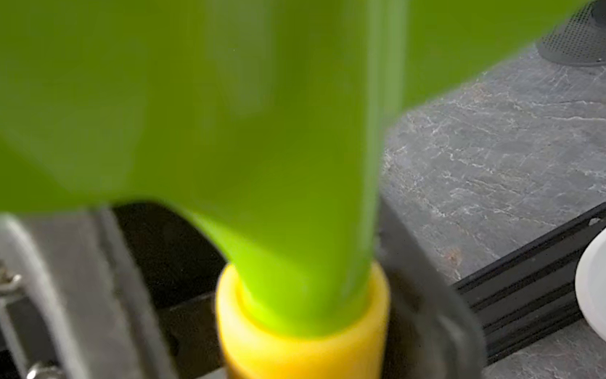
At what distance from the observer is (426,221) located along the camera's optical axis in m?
0.465

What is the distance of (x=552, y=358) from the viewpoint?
0.992 feet

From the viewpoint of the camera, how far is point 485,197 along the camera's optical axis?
448 millimetres

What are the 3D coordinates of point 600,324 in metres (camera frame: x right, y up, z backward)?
(0.148, -0.063, -0.239)

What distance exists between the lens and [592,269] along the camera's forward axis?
0.263 metres

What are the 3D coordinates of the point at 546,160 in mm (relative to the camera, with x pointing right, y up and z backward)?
(217, 22, -442)

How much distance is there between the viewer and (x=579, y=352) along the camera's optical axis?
297 mm

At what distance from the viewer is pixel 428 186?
50.4 centimetres

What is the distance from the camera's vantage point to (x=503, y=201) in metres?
0.433

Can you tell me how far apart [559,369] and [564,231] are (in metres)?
0.096

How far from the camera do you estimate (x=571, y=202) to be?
0.392 m

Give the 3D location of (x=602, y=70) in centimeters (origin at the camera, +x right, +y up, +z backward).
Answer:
(29.3, 10.6, -49.7)

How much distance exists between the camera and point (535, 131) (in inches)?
18.87
